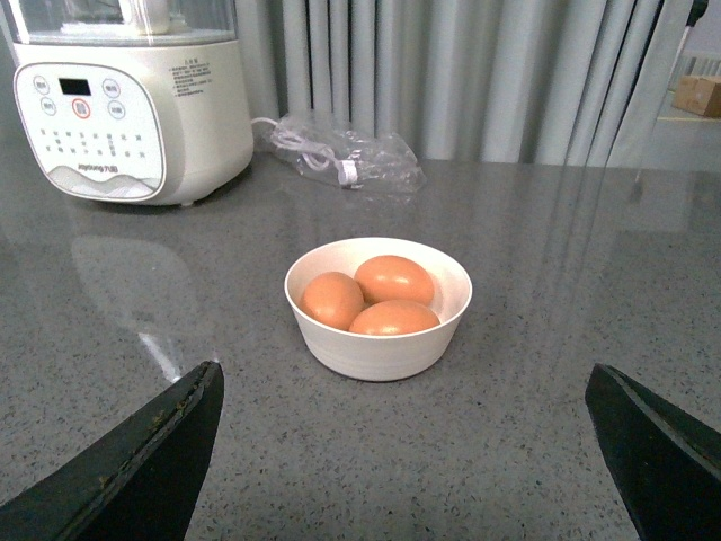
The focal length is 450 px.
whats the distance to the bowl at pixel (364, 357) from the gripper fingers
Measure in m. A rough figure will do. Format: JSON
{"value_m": 0.15}
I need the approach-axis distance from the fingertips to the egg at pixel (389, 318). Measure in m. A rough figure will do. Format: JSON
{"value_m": 0.14}
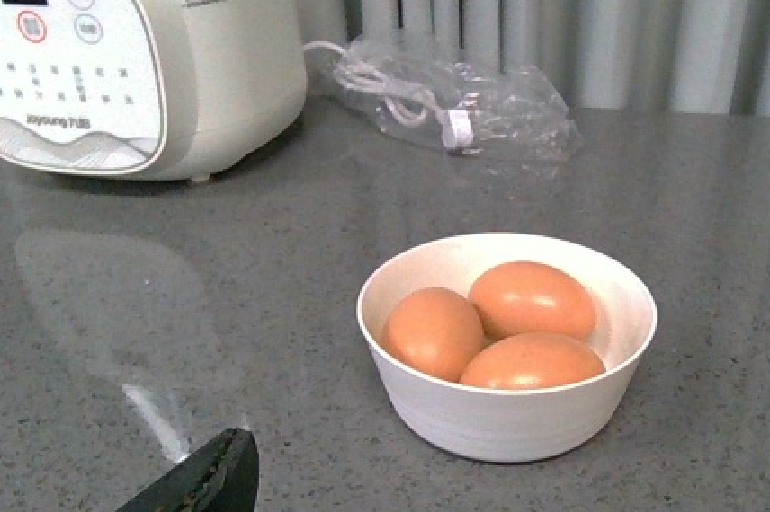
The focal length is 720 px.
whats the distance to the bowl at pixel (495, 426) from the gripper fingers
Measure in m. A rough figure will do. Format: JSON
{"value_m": 0.15}
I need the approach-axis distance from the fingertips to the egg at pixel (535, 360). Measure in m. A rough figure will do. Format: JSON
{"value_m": 0.14}
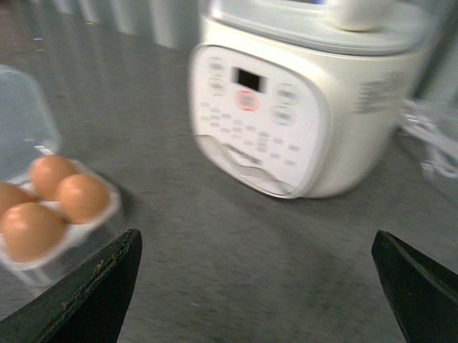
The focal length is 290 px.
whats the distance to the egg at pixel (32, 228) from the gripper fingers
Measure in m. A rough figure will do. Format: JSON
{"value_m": 0.20}
